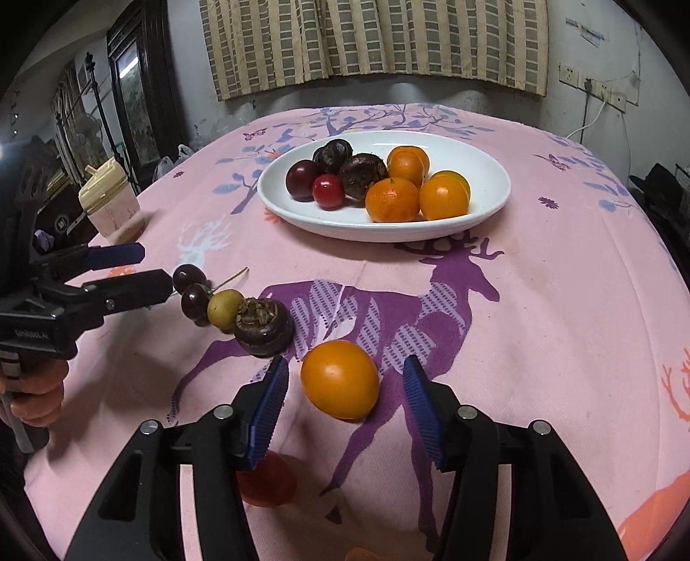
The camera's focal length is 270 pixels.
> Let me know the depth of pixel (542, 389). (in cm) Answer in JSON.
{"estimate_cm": 11.1}
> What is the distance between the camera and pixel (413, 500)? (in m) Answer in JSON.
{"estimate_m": 0.091}
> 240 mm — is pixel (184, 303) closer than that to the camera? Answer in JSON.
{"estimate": true}
